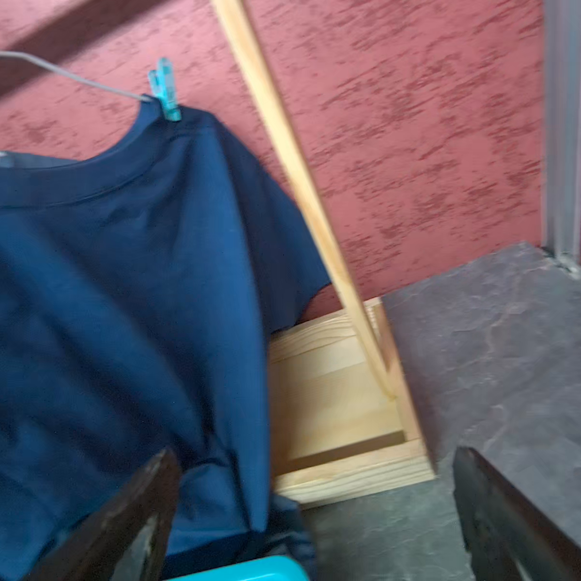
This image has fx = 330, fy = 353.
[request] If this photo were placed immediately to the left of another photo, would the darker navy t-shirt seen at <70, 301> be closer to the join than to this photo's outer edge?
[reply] no
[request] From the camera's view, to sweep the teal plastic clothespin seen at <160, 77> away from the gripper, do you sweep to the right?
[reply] no
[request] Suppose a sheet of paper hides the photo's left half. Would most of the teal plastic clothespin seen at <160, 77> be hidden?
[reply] yes
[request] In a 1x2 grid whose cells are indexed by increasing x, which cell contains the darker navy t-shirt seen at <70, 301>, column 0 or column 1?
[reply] column 0
